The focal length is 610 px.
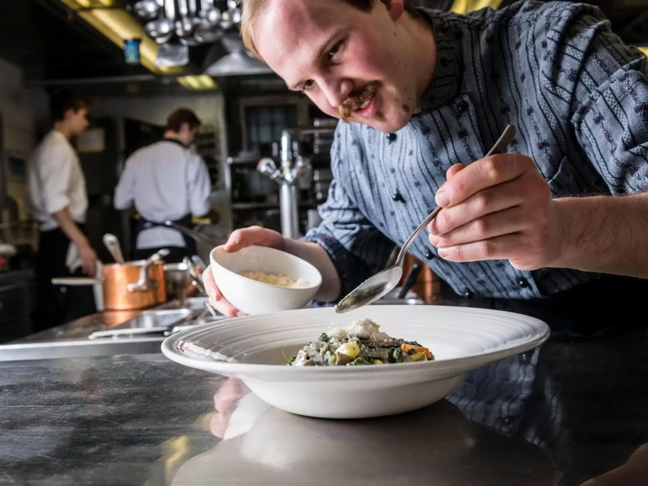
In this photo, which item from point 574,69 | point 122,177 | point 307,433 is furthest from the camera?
point 122,177

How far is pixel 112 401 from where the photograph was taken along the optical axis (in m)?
0.77

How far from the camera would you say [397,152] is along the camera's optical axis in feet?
4.68

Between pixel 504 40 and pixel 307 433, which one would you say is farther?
pixel 504 40

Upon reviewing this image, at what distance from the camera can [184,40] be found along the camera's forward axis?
163 inches

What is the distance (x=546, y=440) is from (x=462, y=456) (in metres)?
0.09

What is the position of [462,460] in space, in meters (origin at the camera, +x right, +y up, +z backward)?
(0.12, -0.19, -0.53)

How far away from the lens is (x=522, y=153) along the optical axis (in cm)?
126

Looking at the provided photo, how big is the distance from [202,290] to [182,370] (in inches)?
56.5

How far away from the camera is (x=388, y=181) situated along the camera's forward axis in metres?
1.47

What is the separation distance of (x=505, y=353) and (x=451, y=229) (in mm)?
210

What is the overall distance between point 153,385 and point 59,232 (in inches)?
165

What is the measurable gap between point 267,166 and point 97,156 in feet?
12.7

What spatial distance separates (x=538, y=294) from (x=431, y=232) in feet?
2.01

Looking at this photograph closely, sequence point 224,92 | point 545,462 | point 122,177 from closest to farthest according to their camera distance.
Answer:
point 545,462 < point 122,177 < point 224,92

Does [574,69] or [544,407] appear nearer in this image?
[544,407]

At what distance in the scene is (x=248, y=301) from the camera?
3.71 ft

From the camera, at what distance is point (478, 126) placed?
1.30 metres

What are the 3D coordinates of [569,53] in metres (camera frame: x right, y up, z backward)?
(0.45, 0.35, -1.12)

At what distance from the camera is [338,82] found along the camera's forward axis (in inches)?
46.5

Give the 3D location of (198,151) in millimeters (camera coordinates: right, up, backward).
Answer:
(-1359, 994, -6616)

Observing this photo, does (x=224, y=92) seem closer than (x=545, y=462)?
No

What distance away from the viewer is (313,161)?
5.07 meters
